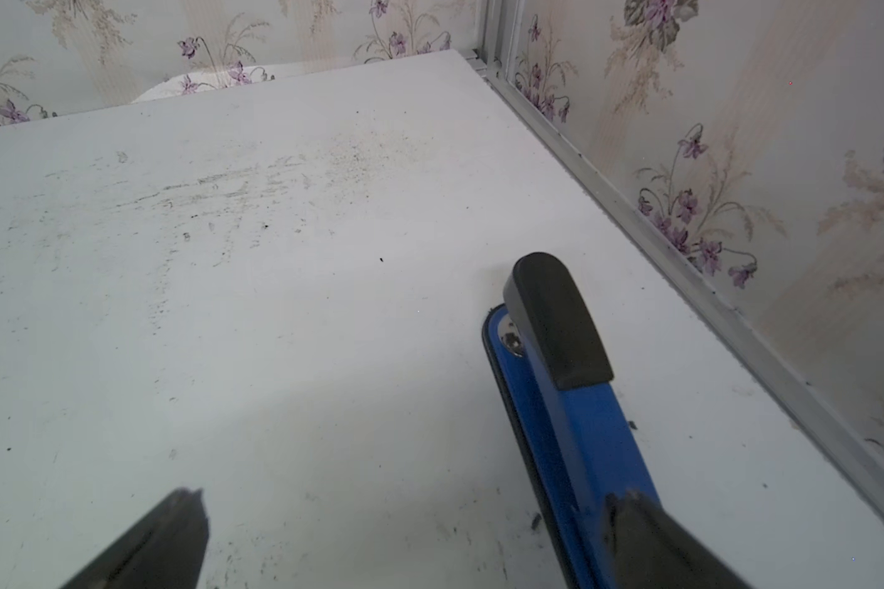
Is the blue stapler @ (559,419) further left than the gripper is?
No

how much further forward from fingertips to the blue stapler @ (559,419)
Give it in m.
0.074 metres

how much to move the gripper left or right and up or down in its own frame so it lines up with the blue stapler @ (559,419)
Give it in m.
Right 0.069 metres, down 0.045 metres

